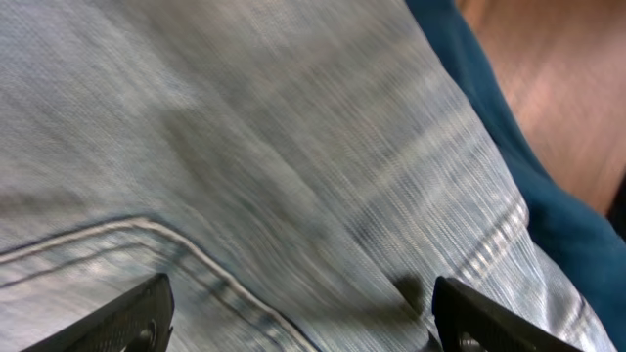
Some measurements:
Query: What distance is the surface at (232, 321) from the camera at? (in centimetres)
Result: The depth is 9.7 centimetres.
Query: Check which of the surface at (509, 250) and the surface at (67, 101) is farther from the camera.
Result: It's the surface at (509, 250).
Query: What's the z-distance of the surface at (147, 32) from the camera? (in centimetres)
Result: Around 8.9 centimetres.
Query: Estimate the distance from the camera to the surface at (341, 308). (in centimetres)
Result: About 9.9 centimetres.
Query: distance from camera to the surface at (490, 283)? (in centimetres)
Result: 11.1 centimetres.
